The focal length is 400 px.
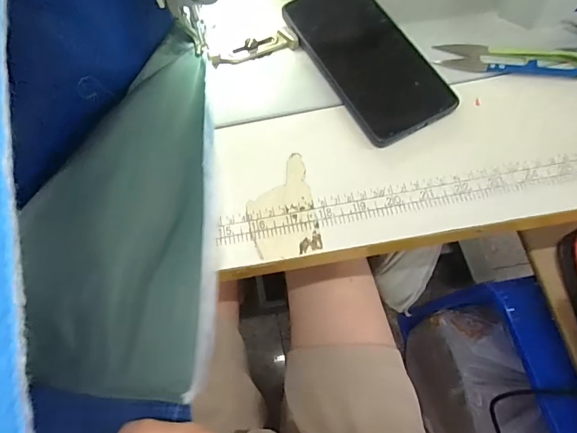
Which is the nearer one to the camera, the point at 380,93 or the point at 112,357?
the point at 112,357

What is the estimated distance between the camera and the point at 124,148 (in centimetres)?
30.1

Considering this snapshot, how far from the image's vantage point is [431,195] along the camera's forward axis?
12.28 inches

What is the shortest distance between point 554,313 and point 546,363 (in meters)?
0.06

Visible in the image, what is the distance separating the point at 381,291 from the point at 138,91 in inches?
14.82

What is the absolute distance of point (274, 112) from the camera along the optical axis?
339mm

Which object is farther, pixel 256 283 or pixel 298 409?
pixel 256 283

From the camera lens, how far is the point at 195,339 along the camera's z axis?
263 millimetres

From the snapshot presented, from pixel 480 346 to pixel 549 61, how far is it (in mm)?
519

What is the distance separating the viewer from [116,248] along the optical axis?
28.7 centimetres

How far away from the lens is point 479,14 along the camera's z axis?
36.8 centimetres

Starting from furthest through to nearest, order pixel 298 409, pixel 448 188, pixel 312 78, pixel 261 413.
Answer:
pixel 261 413 > pixel 298 409 > pixel 312 78 > pixel 448 188

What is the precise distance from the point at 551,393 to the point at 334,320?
27.9cm

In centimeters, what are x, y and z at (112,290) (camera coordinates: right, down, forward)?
(-12.8, 5.3, 27.9)

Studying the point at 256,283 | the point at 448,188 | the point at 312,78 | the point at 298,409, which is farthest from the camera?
the point at 256,283

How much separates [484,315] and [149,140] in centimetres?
65.1

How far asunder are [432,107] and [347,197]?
9.9 cm

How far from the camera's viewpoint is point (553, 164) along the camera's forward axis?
0.32 meters

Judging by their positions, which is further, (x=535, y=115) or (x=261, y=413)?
(x=261, y=413)

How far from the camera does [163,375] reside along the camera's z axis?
25.9 cm

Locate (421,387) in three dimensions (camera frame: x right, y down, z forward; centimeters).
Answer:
(26.1, 34.0, 84.3)

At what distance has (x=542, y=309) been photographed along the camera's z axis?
0.52 metres

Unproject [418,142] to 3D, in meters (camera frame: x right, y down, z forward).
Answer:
(0.101, -0.059, 0.327)
